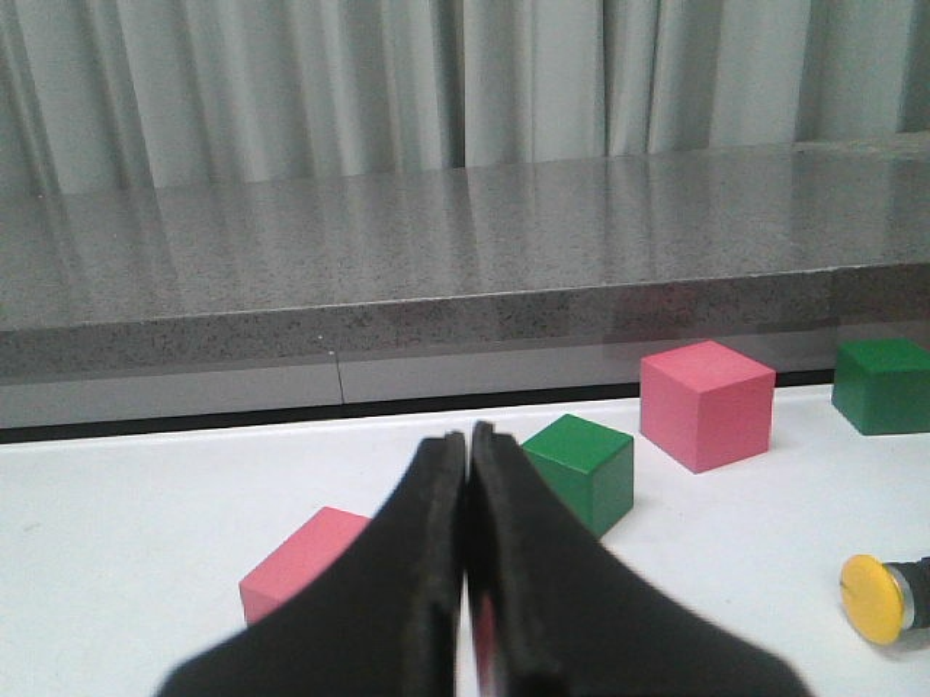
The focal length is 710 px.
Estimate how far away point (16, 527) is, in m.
0.467
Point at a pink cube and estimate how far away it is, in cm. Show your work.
Position in the image: (705, 398)
Opposite edges: (641, 406), (770, 406)
Size in the image = 770 - 641 = 129 px
Real size ≈ 8.1 cm
Distance from the camera = focal length × real size / size in the image = 710 × 8.1 / 129 = 44.6 cm
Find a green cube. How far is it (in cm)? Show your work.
Position in the image: (583, 458)
Opposite edges: (553, 422), (631, 506)
Size in the image = √((631 - 553)² + (506 - 422)²) = 115 px
Real size ≈ 6.6 cm
Distance from the camera = focal length × real size / size in the image = 710 × 6.6 / 115 = 40.7 cm
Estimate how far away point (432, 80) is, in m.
1.070
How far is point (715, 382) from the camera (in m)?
0.446
